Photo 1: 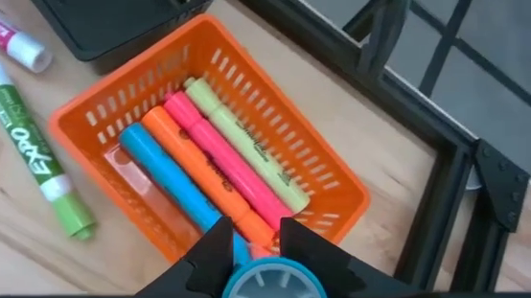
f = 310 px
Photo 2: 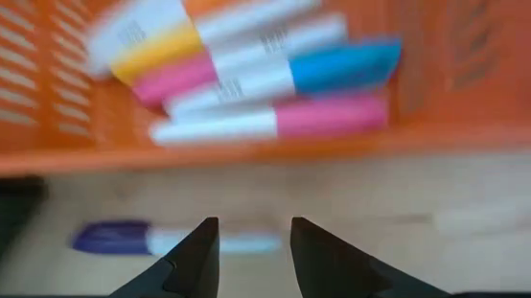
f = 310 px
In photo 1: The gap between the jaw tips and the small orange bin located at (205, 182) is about 3.9 inches.
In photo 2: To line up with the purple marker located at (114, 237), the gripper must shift left.
